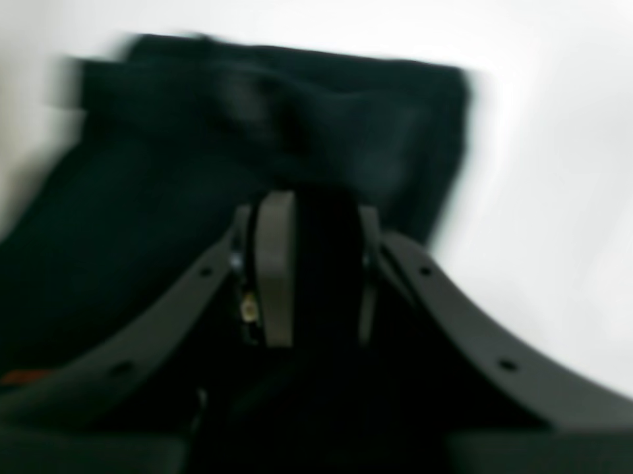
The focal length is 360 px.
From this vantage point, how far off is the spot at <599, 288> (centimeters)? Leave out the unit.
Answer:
14.0
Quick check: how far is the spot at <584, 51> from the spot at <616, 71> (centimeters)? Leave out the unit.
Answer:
1.7
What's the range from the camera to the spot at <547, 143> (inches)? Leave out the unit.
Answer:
6.2
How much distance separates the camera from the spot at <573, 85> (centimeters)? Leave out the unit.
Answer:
16.0
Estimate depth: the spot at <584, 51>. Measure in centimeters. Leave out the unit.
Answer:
16.2
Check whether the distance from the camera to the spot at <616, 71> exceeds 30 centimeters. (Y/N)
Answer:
N
